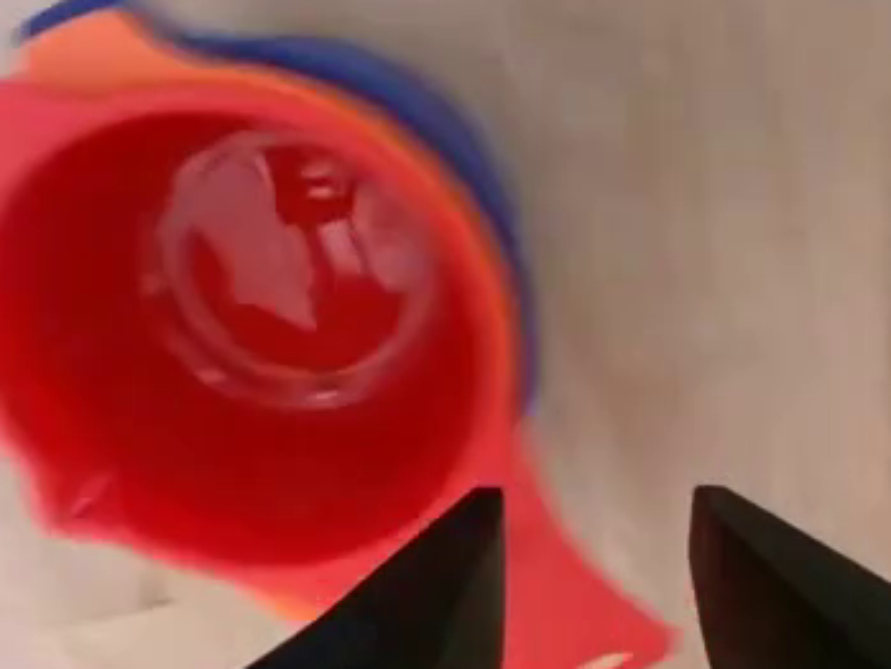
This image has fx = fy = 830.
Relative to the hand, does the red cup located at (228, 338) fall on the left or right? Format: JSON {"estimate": "left"}
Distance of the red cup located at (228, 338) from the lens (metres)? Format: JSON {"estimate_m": 0.163}
